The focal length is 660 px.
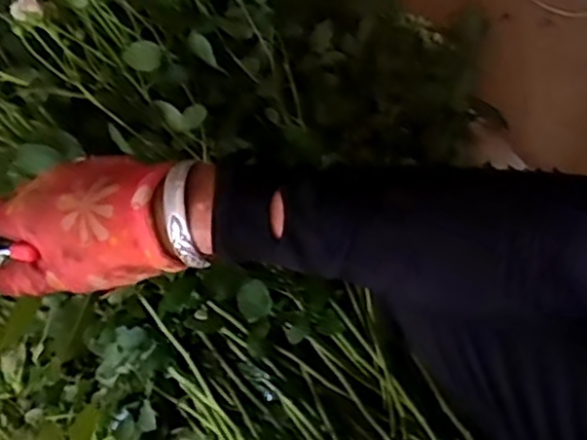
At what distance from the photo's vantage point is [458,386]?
0.48 metres

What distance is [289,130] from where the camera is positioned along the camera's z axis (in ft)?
1.95

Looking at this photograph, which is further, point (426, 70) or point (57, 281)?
point (426, 70)

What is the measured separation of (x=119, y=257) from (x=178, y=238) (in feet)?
0.11

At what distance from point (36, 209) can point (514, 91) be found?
3.125 ft

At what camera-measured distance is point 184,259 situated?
0.38 meters

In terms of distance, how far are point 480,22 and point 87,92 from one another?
0.89 m

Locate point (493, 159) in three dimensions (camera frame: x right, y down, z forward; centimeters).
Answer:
(29.4, -9.0, 94.2)

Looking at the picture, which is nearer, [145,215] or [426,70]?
[145,215]

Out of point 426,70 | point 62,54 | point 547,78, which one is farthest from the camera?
point 547,78

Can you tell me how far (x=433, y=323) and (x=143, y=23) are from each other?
1.152ft

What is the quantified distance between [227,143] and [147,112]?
72mm

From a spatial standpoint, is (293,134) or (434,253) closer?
(434,253)

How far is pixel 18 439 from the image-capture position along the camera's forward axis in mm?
678

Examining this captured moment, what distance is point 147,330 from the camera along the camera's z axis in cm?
58.7

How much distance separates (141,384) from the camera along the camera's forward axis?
60.3 centimetres

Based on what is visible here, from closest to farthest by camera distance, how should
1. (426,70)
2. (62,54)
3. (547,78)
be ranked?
(62,54) → (426,70) → (547,78)

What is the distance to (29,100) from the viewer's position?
0.57 metres

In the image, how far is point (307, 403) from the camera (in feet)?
1.99

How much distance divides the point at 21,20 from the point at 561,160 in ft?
3.10

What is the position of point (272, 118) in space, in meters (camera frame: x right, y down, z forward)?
(-0.018, -0.092, 0.596)

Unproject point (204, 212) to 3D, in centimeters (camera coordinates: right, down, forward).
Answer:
(-4.8, -0.4, 37.0)

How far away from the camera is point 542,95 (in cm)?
113.0
